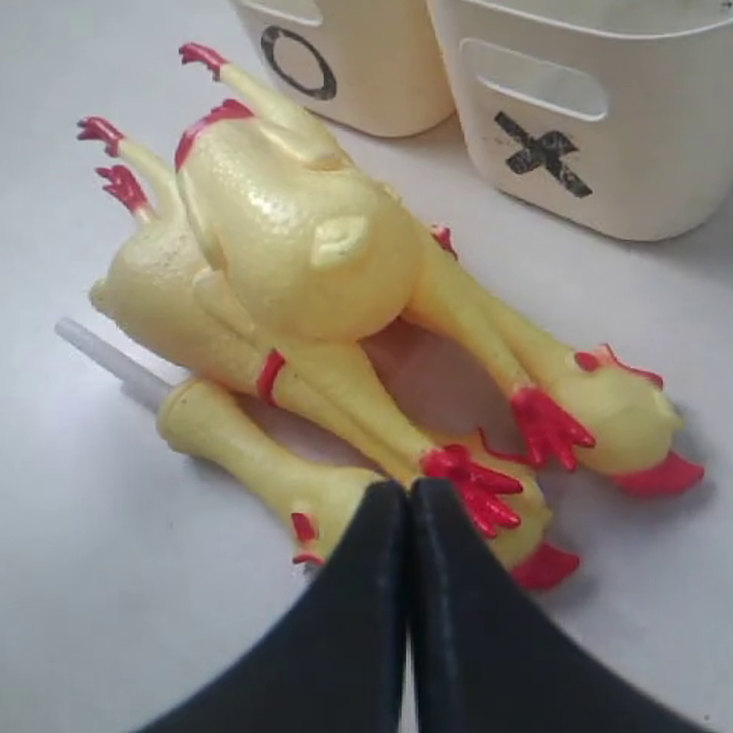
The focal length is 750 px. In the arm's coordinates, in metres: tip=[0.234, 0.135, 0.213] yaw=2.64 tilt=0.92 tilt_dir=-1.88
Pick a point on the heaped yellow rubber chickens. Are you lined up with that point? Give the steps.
Heaped yellow rubber chickens: pixel (306, 260)
Spot straight below the gripper: (522, 692)
Error right in the image ~ -0.062 m
Error up in the image ~ 0.137 m
Image right, in the arm's axes = (cos(yaw), sin(yaw)) = (cos(2.64), sin(2.64)) = (-0.877, 0.481)
Image up, in the arm's axes = (-sin(yaw), cos(yaw)) = (-0.481, -0.877)
Move = error right * image right + error up * image up = -0.062 * (-0.877, 0.481) + 0.137 * (-0.481, -0.877) = (-0.012, -0.150) m
Target = tip + move = (0.234, 0.135) + (-0.012, -0.150) = (0.222, -0.015) m
Length of the move = sqrt((-0.012)**2 + (-0.150)**2) = 0.150 m
Lined up (within 0.02 m)? 0.150 >= 0.02, so no
